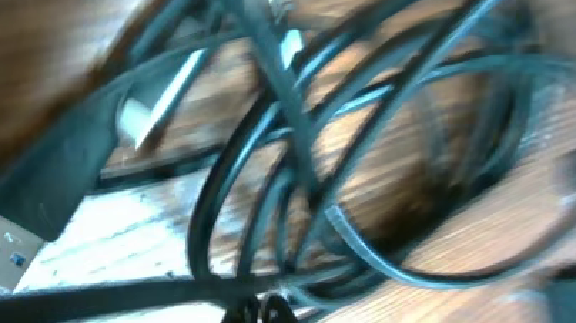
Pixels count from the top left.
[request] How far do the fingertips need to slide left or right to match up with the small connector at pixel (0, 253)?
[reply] 2.3 in to the left, approximately.
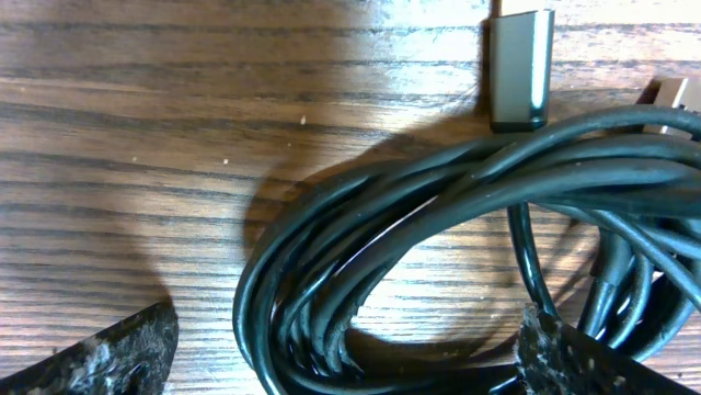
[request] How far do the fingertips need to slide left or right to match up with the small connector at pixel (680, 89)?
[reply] 2.9 in to the right, approximately.
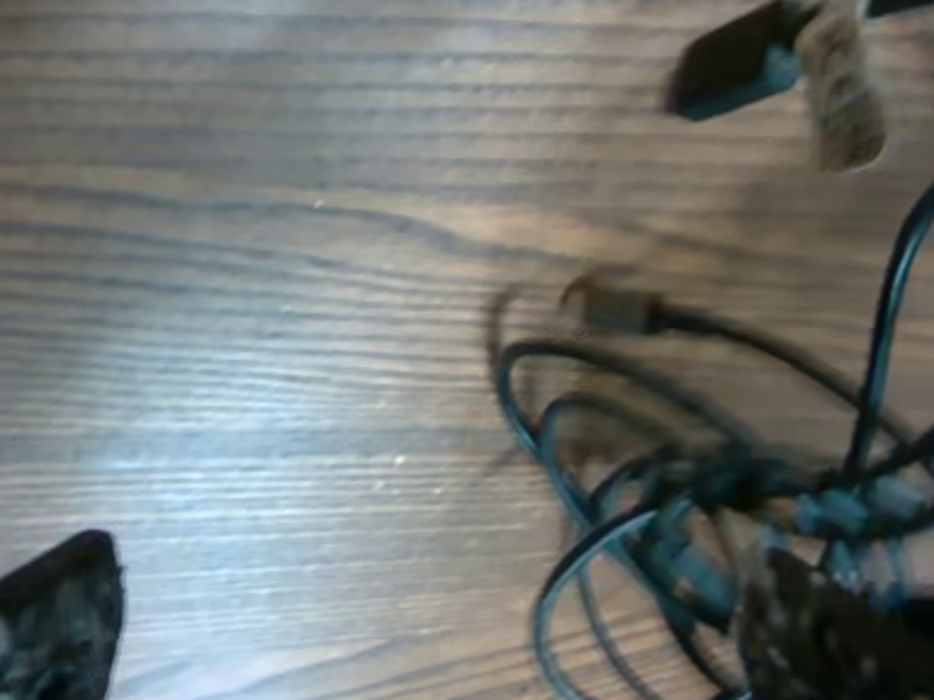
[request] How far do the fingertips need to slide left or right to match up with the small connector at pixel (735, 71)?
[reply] 3.1 in to the right, approximately.
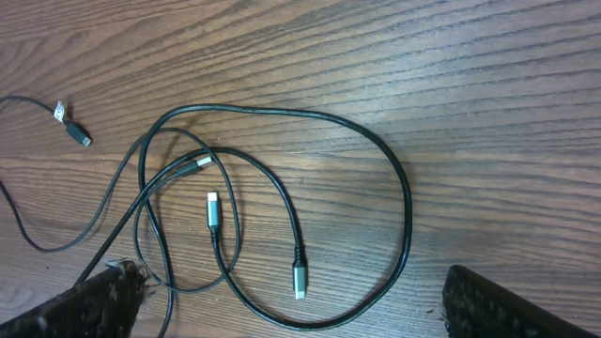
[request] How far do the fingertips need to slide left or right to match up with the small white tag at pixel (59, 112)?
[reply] 9.3 in to the left, approximately.
